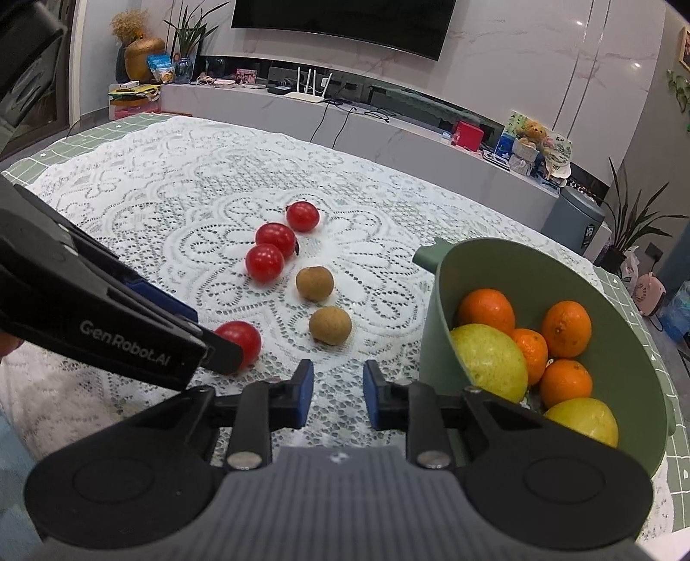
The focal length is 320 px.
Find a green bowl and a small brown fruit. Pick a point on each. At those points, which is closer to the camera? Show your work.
Green bowl: pixel (530, 277), depth ≈ 22.9 cm
Small brown fruit: pixel (329, 324), depth ≈ 20.8 cm
Comparison: 20.8 < 22.9
Closer: small brown fruit
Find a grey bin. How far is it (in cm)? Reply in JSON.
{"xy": [573, 221], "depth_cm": 112.2}
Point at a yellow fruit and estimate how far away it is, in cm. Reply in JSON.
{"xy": [494, 363], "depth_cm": 15.9}
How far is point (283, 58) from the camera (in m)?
1.528
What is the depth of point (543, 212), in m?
1.355
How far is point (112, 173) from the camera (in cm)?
34.0
